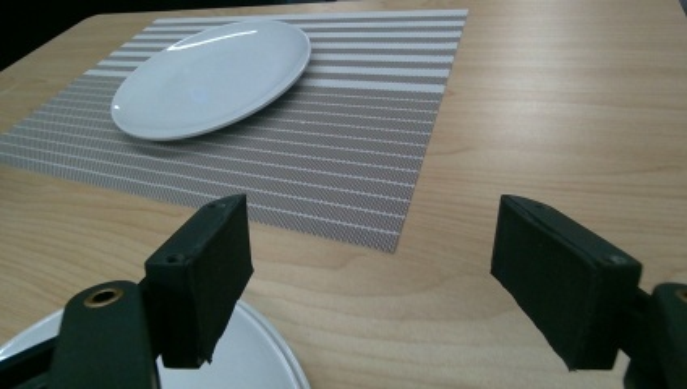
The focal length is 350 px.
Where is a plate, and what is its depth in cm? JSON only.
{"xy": [213, 78], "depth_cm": 37.1}
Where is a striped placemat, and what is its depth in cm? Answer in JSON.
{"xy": [321, 158], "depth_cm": 26.2}
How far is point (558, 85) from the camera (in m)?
0.266
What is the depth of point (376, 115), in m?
0.281
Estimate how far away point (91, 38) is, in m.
0.524
